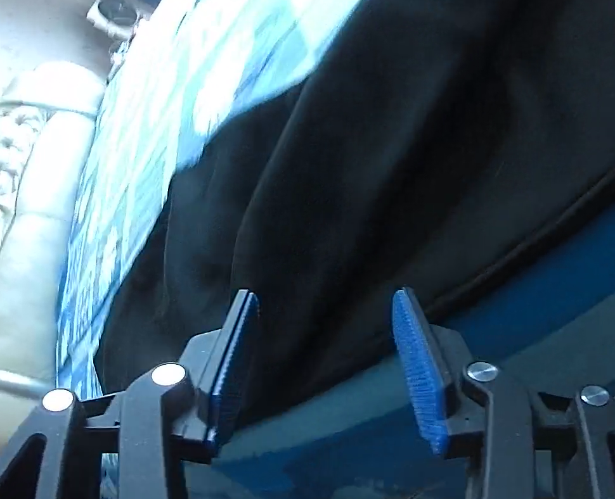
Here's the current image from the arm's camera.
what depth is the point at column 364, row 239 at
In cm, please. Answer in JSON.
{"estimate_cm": 16}

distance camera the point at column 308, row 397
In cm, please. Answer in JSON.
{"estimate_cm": 19}

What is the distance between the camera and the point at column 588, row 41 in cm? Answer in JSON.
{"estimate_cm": 9}

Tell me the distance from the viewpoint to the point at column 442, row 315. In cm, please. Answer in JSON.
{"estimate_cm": 14}

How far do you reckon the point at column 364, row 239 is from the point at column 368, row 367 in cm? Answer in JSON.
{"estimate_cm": 6}

